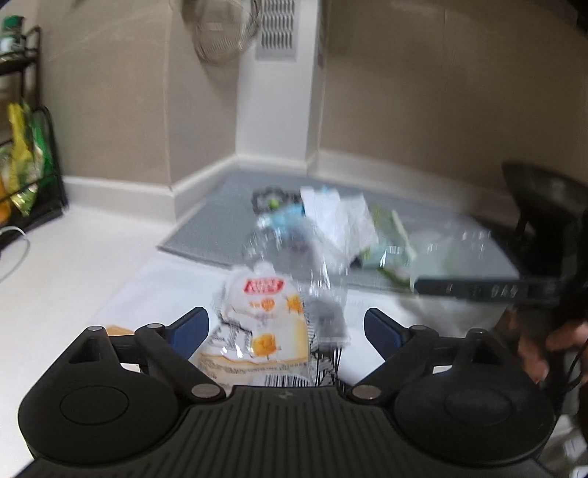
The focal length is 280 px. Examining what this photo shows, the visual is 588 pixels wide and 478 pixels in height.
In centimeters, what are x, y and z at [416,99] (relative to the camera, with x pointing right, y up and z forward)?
(31.5, 38.1, 58.9)

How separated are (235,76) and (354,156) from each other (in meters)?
0.345

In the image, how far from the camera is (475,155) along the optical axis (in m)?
0.589

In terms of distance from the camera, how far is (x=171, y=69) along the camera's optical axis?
0.294m

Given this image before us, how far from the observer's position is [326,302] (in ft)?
0.854

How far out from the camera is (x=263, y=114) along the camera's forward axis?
1.728 feet

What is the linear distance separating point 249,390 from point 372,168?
25.42 inches

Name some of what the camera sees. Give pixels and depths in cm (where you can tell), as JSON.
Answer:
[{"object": "white snack pouch", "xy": [265, 324]}, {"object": "white counter", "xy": [74, 265], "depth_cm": 28.6}]

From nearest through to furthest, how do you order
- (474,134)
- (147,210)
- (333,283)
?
(333,283)
(147,210)
(474,134)

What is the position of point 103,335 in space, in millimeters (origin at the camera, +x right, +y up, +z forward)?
(-70, -32, 81)

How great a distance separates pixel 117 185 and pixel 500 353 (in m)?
0.498

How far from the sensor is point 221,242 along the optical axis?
33.4 centimetres

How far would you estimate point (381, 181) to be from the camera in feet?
2.087

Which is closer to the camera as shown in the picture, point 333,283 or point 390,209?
point 333,283

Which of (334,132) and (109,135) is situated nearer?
(109,135)

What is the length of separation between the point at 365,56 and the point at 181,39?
1.608ft

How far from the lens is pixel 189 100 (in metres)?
0.363

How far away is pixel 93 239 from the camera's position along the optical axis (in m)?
0.340
